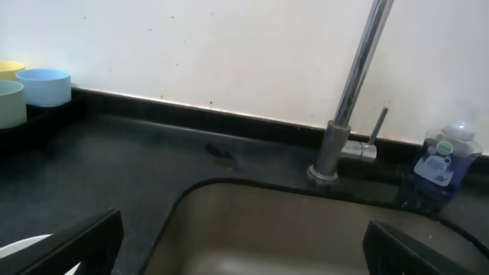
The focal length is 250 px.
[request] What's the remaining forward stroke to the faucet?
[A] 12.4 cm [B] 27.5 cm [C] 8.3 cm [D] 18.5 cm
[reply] B
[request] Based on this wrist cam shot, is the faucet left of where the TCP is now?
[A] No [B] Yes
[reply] A
